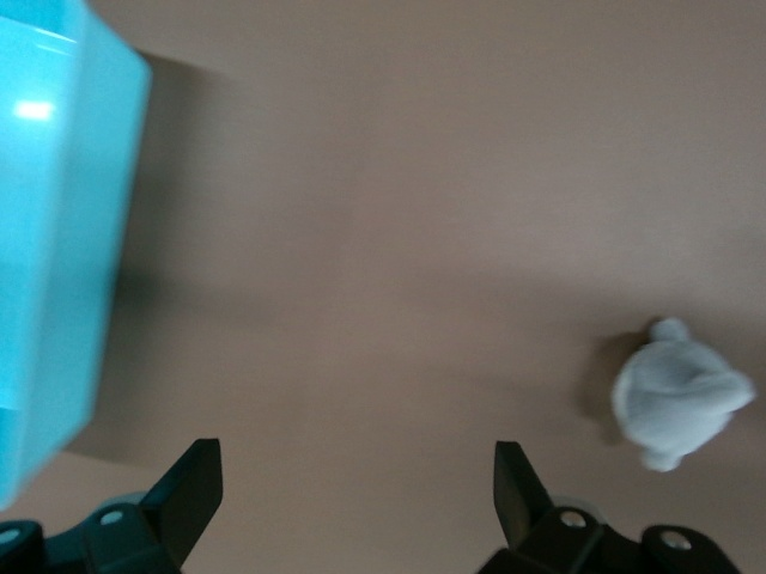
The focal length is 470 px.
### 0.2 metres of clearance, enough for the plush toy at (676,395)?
Yes.

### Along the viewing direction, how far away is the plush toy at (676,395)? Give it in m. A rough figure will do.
0.37

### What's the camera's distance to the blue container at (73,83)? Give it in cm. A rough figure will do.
25

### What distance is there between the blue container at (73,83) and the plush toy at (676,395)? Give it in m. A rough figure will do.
0.46

